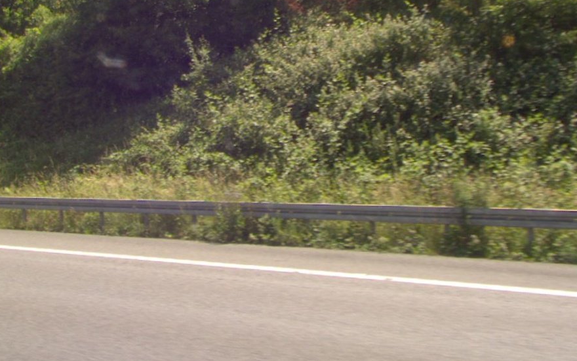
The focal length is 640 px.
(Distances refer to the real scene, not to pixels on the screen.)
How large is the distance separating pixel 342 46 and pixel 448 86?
3.77m

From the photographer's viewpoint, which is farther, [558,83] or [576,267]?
[558,83]

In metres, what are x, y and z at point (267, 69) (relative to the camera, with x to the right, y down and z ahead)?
(-0.65, -3.05, 18.64)

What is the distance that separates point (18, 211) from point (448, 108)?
449 inches

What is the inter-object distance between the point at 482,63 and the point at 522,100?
163cm

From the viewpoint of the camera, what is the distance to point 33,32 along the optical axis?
24842mm

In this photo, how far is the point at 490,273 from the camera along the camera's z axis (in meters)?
9.95

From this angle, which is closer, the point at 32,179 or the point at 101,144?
the point at 32,179

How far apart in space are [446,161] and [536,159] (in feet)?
5.72

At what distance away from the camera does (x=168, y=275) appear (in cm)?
899

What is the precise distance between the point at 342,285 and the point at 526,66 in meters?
10.9

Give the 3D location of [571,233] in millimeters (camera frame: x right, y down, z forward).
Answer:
(4656, 860, 11896)

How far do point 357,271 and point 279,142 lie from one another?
335 inches

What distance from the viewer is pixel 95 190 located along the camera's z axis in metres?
15.2

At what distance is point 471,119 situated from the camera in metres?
16.1

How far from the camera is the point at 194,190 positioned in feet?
49.8

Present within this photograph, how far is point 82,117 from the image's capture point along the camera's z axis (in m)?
23.5

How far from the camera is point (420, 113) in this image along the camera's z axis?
16.7m

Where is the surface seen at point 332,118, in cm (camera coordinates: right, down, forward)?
(111, -159, 1755)

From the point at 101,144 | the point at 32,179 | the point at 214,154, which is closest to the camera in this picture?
the point at 214,154

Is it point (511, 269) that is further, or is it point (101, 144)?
point (101, 144)

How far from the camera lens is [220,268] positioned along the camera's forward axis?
9.58 m

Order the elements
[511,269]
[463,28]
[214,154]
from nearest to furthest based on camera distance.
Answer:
1. [511,269]
2. [214,154]
3. [463,28]
